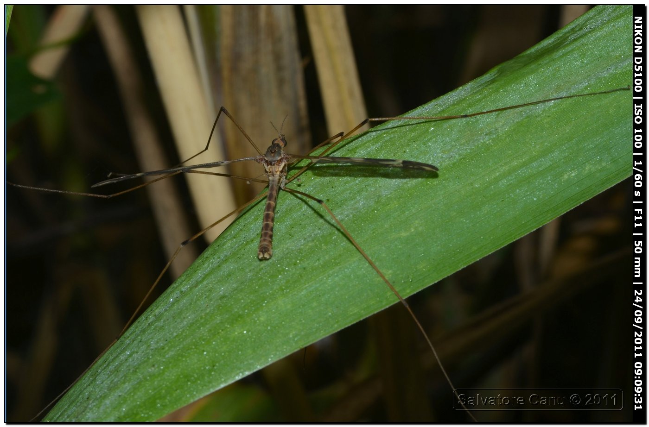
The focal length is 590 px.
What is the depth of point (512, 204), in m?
0.06
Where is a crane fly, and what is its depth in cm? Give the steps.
Location: (280, 182)
Endpoints: (21, 186), (616, 91)
Size in pixels = √((616 − 21)² + (186 − 91)²) = 603 px
Physical size ≈ 8.4 cm
Depth = focal length × physical size / size in pixels = 590 × 8.4 / 603 = 8.2 cm
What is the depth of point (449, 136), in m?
0.07
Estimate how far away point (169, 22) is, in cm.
8.6
